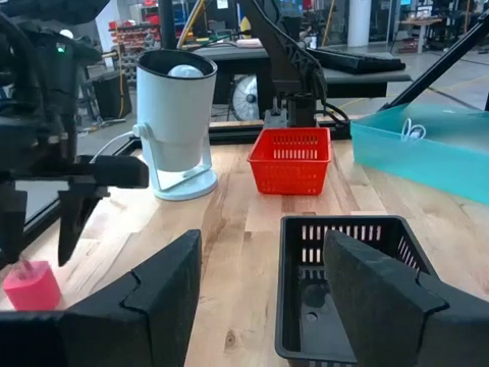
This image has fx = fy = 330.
Which side border of the image, left or right, has less space between it and the pink cube located at [33, 292]?
1: right
2: left
Answer: 2
If the photo were flipped vertically, which side would the pink cube located at [33, 292] be on, right or left?
1: right
2: left
Answer: 2
